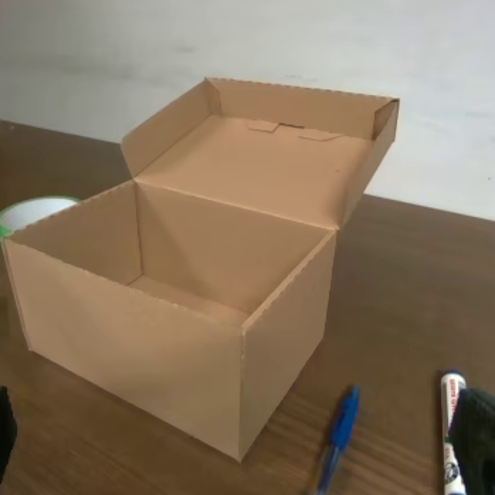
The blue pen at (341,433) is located 9in from the end effector's fingertips.
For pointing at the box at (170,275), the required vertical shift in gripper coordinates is down.
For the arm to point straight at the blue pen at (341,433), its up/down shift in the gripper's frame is 6in down.
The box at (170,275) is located 14in from the end effector's fingertips.
